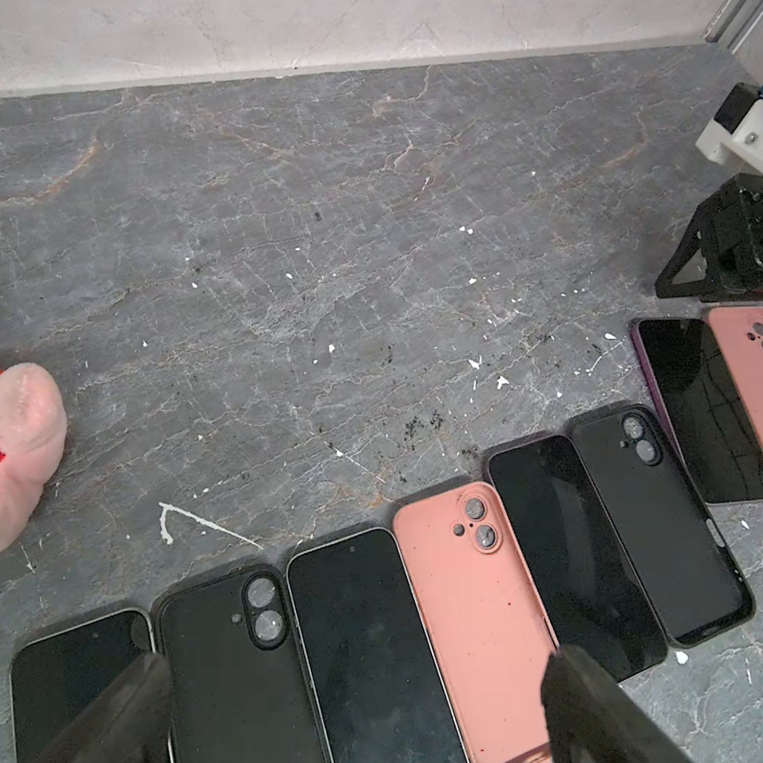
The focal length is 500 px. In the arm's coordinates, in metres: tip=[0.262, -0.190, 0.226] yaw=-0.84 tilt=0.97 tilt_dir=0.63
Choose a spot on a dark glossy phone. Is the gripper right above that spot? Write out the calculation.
Dark glossy phone: at (393, 738)
Going straight down, the gripper lands at: (309, 691)
Offset right in the picture ≈ 0.047 m
Offset up in the picture ≈ -0.022 m
Picture right, in the arm's axes = (cos(yaw), sin(yaw)) = (cos(-0.84), sin(-0.84)) = (0.667, -0.745)
Picture up, in the arm's axes = (-sin(yaw), cos(yaw)) = (0.745, 0.667)
Move = offset right × picture right + offset up × picture up = 0.047 × (0.667, -0.745) + (-0.022) × (0.745, 0.667) = (0.015, -0.050) m
Goal = tip + move = (0.262, -0.190) + (0.015, -0.050) = (0.277, -0.240) m
Length of the move = √(0.015² + (-0.050)²) = 0.052 m
Lined up (within 0.02 m)? 0.052 ≥ 0.02, so no
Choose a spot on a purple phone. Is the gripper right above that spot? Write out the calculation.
Purple phone: at (700, 407)
Going straight down, the gripper lands at: (309, 691)
Offset right in the picture ≈ 0.301 m
Offset up in the picture ≈ 0.183 m
Picture right, in the arm's axes = (cos(yaw), sin(yaw)) = (cos(-0.84), sin(-0.84)) = (0.667, -0.745)
Picture up, in the arm's axes = (-sin(yaw), cos(yaw)) = (0.745, 0.667)
Move = offset right × picture right + offset up × picture up = 0.301 × (0.667, -0.745) + 0.183 × (0.745, 0.667) = (0.337, -0.102) m
Goal = tip + move = (0.262, -0.190) + (0.337, -0.102) = (0.599, -0.292) m
Length of the move = √(0.337² + (-0.102)²) = 0.352 m
Lined up (within 0.02 m)? 0.352 ≥ 0.02, so no
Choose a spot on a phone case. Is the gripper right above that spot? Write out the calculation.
Phone case: at (477, 599)
Going straight down, the gripper lands at: (309, 691)
Offset right in the picture ≈ 0.102 m
Offset up in the picture ≈ 0.047 m
Picture right, in the arm's axes = (cos(yaw), sin(yaw)) = (cos(-0.84), sin(-0.84)) = (0.667, -0.745)
Picture up, in the arm's axes = (-sin(yaw), cos(yaw)) = (0.745, 0.667)
Move = offset right × picture right + offset up × picture up = 0.102 × (0.667, -0.745) + 0.047 × (0.745, 0.667) = (0.103, -0.045) m
Goal = tip + move = (0.262, -0.190) + (0.103, -0.045) = (0.365, -0.235) m
Length of the move = √(0.103² + (-0.045)²) = 0.112 m
Lined up (within 0.02 m)? 0.112 ≥ 0.02, so no
